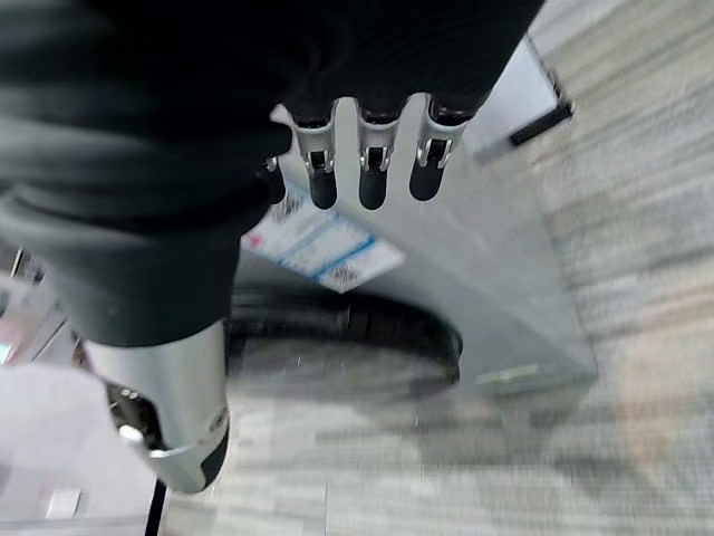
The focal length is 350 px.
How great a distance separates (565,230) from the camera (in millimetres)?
716

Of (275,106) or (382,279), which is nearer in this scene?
(275,106)

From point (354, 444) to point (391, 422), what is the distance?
0.125m

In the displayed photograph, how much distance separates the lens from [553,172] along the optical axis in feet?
2.561

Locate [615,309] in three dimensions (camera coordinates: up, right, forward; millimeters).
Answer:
(-43, 471, 605)

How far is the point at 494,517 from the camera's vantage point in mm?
618

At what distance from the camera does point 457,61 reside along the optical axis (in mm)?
65

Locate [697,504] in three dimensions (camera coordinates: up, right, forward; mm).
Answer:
(-289, 471, 451)

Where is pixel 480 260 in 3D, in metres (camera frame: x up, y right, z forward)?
(0.021, 0.122, 0.308)

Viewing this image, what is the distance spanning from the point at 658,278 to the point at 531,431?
1.082 feet

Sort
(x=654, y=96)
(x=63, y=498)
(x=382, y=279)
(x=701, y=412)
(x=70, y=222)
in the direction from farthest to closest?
(x=63, y=498)
(x=654, y=96)
(x=701, y=412)
(x=382, y=279)
(x=70, y=222)

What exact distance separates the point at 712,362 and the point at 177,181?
0.722m

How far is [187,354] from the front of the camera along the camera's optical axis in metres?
0.062

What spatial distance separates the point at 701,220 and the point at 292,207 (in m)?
0.718

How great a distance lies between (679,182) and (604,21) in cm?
50.8

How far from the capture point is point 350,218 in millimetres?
194

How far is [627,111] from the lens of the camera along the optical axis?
0.712m

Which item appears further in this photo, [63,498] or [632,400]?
[63,498]

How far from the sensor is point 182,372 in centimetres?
6.3

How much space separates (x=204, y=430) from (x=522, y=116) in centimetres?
79.2

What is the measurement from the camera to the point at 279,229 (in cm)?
19.5

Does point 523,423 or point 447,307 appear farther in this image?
point 523,423

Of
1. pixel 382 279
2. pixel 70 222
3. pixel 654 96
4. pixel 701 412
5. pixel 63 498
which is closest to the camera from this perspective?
pixel 70 222
